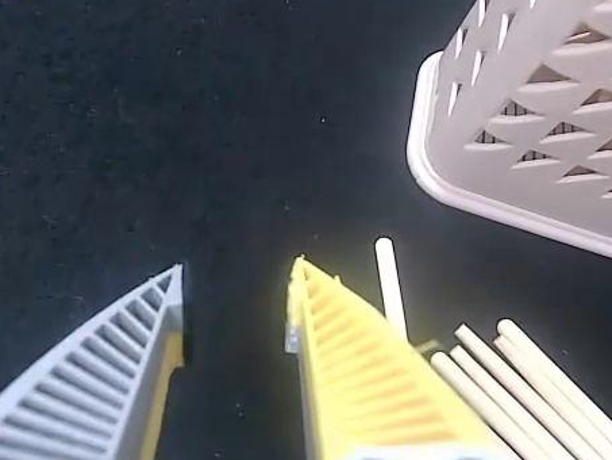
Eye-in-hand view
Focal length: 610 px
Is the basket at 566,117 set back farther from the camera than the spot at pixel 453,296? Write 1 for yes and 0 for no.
0

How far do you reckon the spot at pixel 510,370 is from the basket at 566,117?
about 3.0 in

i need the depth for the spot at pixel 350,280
about 7.8 in

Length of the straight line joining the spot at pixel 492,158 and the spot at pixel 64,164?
about 5.4 in

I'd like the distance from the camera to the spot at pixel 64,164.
about 7.5 in

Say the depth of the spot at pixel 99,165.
about 7.6 in

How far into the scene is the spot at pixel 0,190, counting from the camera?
about 7.1 in

